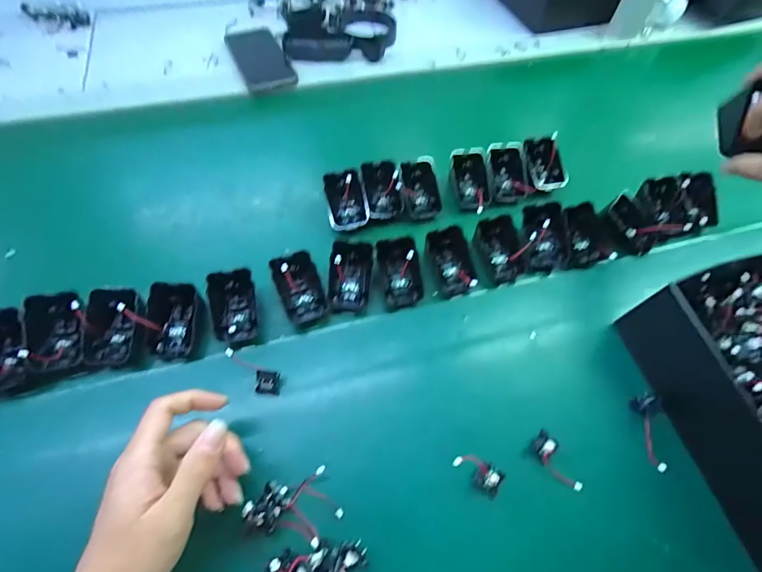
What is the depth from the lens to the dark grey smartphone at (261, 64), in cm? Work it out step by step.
Edge pixels: (246, 30), (276, 89)
Real span parallel to the image plane: about 10.1 cm
Span in pixels = sqrt((276 - 246)^2 + (89 - 30)^2) = 66 px
Focal length: about 390 px
Distance = focal length * real span / span in pixels = 390 * 10.1 / 66 = 59.7 cm
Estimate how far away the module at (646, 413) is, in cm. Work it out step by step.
Edge pixels: (636, 396), (665, 473)
Real span parallel to the image plane: about 7.2 cm
Span in pixels = sqrt((665 - 636)^2 + (473 - 396)^2) = 82 px
Distance = focal length * real span / span in pixels = 390 * 7.2 / 82 = 34.2 cm
